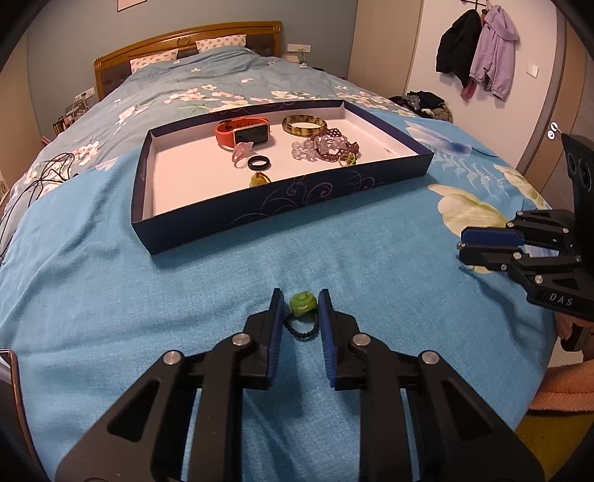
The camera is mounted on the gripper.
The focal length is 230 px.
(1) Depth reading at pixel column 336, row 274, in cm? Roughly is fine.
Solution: 14 cm
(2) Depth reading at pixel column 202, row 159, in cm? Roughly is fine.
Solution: 22 cm
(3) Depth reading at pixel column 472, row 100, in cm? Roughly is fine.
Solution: 104 cm
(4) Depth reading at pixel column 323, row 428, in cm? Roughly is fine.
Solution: 8 cm
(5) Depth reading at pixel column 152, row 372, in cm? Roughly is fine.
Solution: 6 cm
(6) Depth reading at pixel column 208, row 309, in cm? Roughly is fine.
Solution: 12 cm
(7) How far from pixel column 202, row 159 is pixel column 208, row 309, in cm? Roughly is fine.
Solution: 17 cm
